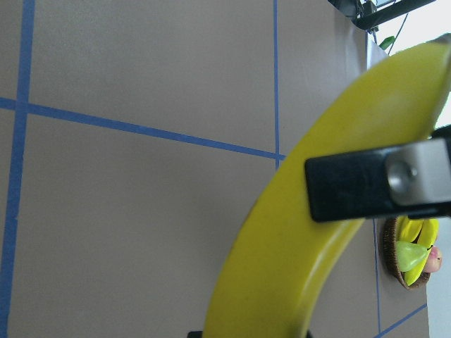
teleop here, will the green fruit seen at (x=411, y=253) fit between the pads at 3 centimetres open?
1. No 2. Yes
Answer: 1
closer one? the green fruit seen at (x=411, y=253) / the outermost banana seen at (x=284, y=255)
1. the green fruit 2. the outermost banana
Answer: 2
